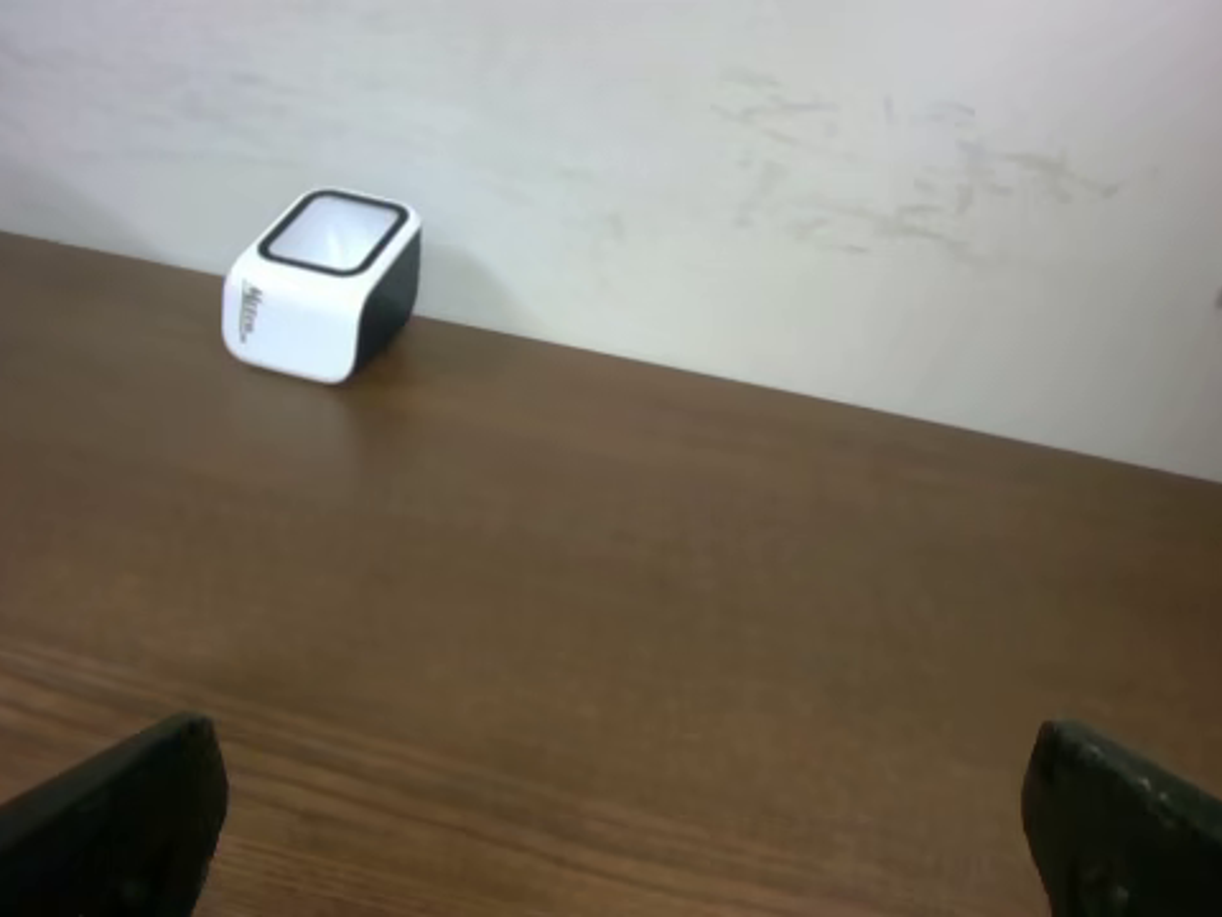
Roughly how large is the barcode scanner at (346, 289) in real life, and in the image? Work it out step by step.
Real span ≈ 11.7 cm
Edge pixels: (235, 265), (414, 305)
Apparent span = √((414 - 235)² + (305 - 265)²) = 183 px
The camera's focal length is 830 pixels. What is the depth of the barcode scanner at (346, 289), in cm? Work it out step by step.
Depth = focal length × real span / apparent span = 830 × 11.7 / 183 = 53.1 cm
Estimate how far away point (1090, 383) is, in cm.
58.5
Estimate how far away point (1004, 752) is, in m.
0.337
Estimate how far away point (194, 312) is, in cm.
57.5
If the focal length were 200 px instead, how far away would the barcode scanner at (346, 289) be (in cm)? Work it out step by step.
Depth = focal length × real span / apparent span = 200 × 11.7 / 183 = 12.8 cm
